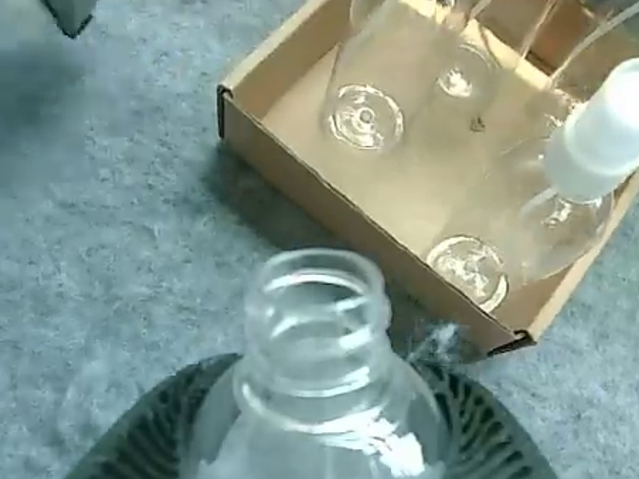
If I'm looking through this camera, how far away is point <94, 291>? Looks like 10.0in.
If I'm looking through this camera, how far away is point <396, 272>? Looks like 10.2in.
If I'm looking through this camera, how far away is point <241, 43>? Looks like 12.0in.
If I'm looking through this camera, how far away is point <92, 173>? Looks like 10.6in.
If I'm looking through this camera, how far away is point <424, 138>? Looks like 11.8in.
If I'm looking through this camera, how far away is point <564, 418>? Looks like 10.2in.
